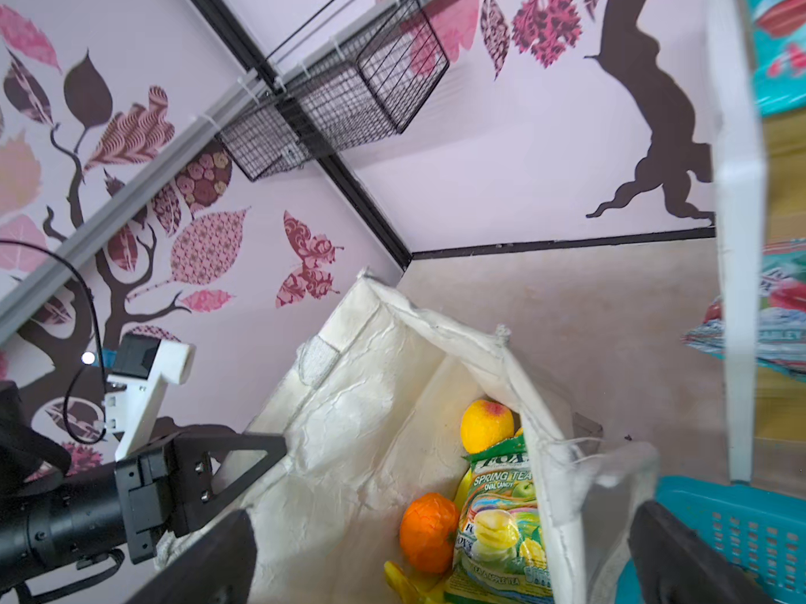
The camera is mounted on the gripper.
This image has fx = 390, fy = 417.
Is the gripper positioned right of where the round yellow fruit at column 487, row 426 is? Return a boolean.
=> false
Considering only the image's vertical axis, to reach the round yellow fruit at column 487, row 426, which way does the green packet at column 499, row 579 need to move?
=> up
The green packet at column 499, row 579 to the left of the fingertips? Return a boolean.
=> false
